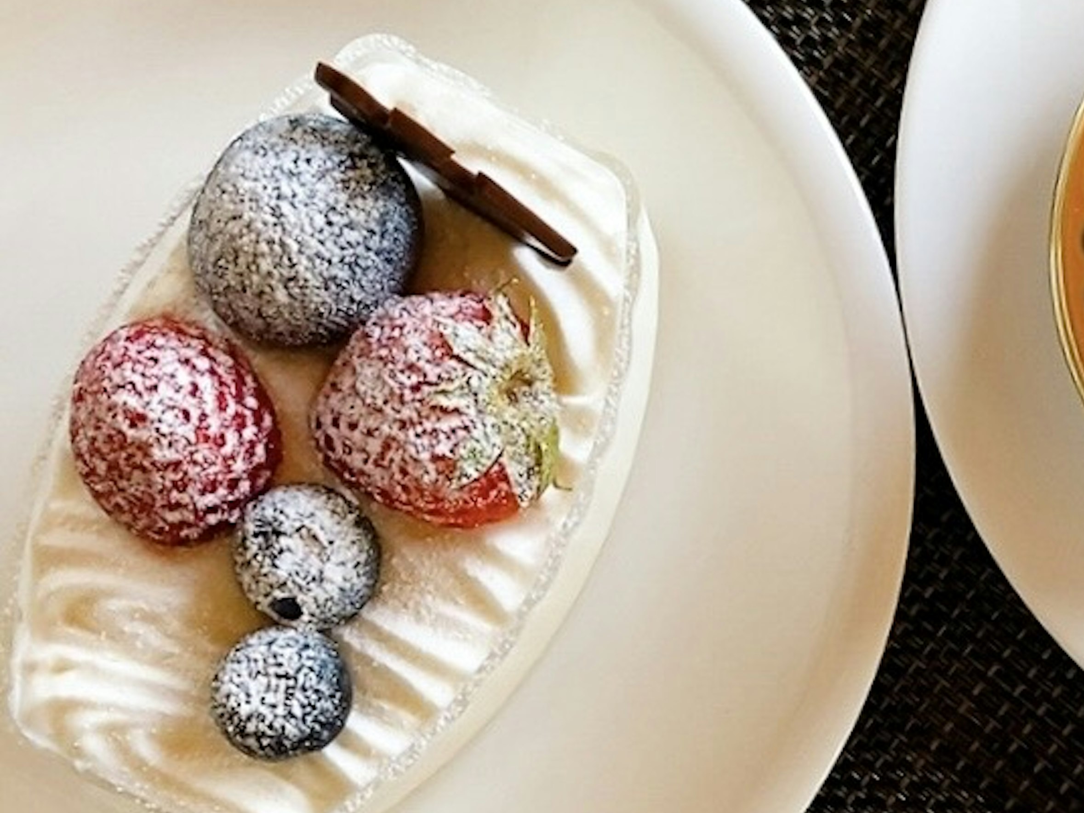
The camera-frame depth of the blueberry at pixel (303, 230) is 34 cm.
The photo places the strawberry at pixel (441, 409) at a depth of 34 cm.
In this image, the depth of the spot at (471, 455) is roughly 34 cm.
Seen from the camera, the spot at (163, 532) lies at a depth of 35 cm.
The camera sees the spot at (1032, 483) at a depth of 37 cm.
